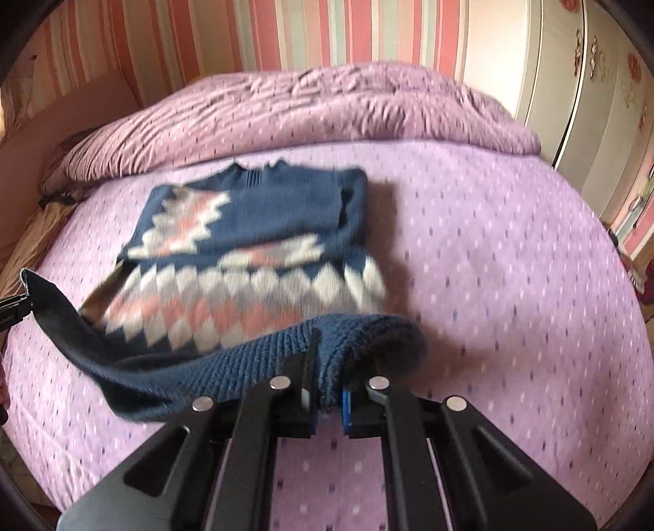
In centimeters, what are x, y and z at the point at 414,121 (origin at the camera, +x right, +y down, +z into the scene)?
(23.3, -39.6, 56.4)

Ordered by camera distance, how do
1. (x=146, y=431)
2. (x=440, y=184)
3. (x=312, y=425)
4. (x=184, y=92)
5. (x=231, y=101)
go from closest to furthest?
(x=312, y=425) < (x=146, y=431) < (x=440, y=184) < (x=231, y=101) < (x=184, y=92)

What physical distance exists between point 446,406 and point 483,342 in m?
0.262

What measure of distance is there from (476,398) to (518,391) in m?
0.065

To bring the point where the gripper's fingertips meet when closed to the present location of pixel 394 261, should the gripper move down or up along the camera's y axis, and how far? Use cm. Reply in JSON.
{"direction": "up", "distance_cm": 4.7}

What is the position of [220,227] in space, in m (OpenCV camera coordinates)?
(-0.174, -0.067, 0.380)

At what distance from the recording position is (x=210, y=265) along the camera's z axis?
345 mm

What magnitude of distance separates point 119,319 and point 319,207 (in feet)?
1.204

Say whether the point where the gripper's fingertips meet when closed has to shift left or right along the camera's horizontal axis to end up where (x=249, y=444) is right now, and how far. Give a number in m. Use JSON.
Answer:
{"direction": "left", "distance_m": 0.020}

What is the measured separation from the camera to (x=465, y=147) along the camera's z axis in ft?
1.926

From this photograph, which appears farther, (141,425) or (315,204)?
(315,204)

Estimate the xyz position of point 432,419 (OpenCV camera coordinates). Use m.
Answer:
(0.033, 0.048, 0.065)

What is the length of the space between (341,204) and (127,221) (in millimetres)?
528

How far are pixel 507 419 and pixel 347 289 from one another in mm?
263

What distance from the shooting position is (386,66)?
26.14 inches

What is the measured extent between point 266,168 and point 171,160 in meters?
0.365

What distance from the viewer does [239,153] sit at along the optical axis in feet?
1.923

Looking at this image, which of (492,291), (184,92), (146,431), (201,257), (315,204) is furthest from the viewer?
(184,92)

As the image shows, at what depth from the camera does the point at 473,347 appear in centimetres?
26.3

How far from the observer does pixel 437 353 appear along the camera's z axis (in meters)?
0.266

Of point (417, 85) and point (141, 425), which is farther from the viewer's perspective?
point (417, 85)

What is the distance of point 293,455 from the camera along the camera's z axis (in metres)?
0.201

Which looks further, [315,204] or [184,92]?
[184,92]

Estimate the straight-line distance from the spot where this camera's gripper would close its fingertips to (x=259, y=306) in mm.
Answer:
201

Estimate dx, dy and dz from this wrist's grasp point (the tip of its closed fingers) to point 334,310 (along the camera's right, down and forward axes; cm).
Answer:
(0.8, 1.3, 17.2)

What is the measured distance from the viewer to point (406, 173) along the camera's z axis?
0.492 m

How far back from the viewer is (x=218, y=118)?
1.804ft
